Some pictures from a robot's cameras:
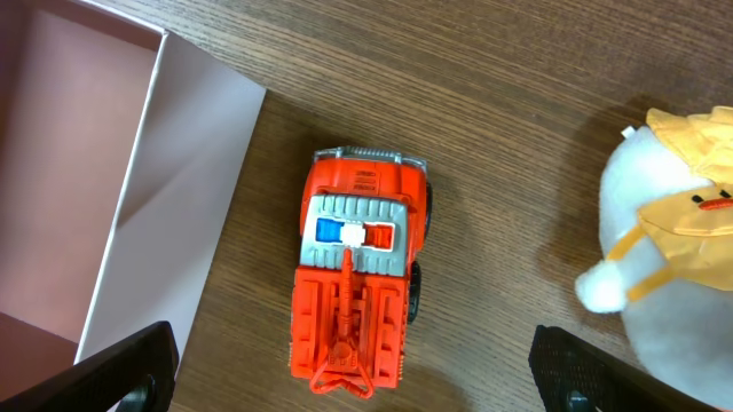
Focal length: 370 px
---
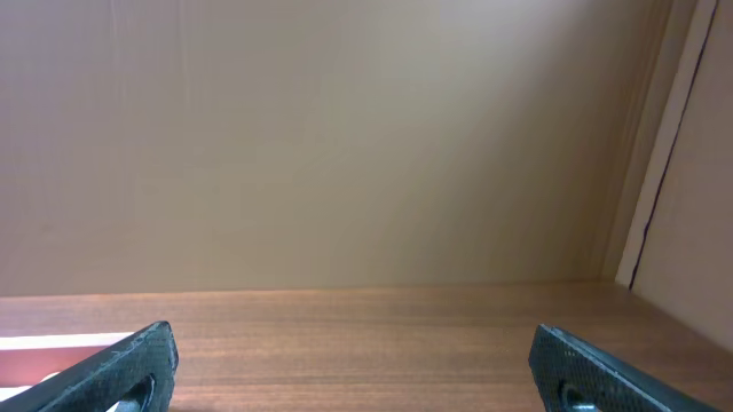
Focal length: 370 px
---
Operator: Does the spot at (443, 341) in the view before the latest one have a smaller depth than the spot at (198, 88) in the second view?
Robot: Yes
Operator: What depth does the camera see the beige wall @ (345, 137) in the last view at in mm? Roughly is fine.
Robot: 593mm
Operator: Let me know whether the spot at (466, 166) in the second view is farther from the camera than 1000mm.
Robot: No
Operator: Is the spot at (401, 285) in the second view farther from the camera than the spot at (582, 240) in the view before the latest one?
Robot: Yes
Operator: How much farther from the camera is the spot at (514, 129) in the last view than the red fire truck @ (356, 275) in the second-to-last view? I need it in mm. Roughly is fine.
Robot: 472mm
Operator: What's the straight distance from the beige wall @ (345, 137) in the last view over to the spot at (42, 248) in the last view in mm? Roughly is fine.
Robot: 527mm
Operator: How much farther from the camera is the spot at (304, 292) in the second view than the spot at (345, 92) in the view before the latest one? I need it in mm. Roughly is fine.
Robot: 446mm
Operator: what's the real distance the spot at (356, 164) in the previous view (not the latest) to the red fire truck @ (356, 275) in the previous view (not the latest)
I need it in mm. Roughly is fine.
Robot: 50mm
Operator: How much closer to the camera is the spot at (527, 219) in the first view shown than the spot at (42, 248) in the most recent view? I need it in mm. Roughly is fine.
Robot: 400mm
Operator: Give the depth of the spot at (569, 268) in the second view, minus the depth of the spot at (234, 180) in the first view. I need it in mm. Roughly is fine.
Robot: 494mm
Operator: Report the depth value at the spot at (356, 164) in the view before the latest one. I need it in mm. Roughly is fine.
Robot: 165mm
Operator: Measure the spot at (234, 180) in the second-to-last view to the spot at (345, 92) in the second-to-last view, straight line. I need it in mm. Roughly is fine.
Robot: 79mm
